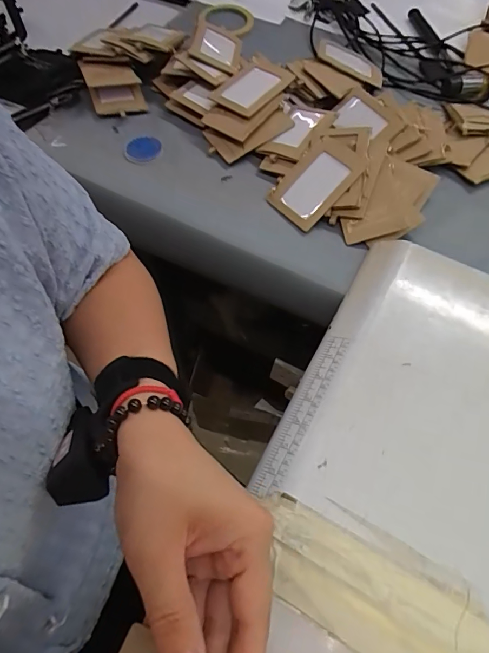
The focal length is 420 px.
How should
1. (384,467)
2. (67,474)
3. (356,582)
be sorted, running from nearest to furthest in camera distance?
(67,474)
(356,582)
(384,467)

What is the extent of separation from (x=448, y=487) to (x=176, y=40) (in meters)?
0.707

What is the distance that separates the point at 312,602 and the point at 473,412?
0.214m

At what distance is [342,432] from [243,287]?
0.251m

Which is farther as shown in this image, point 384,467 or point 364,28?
point 364,28

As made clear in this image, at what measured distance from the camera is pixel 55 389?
280 mm

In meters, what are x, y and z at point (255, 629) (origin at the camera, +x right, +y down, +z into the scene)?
(0.005, 0.137, 0.191)

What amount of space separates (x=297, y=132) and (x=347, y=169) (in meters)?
0.100

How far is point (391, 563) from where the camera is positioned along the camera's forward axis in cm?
32.8

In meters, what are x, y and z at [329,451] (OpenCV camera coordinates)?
(0.073, 0.109, 0.366)

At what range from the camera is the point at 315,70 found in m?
0.615

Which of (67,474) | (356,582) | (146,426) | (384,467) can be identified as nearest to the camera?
(146,426)

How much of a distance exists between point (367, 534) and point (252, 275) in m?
0.316

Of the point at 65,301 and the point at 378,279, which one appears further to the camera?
the point at 378,279

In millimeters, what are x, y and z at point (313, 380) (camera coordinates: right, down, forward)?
(67, 52, 410)

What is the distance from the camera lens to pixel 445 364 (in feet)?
1.328

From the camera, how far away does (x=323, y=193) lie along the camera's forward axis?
520 mm

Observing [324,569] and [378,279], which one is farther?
[378,279]

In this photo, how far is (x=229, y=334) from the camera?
807 millimetres

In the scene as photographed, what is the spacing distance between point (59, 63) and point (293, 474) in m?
0.724

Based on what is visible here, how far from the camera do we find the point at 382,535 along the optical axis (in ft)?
1.105

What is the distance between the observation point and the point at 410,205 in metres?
0.517

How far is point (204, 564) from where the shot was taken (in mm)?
221
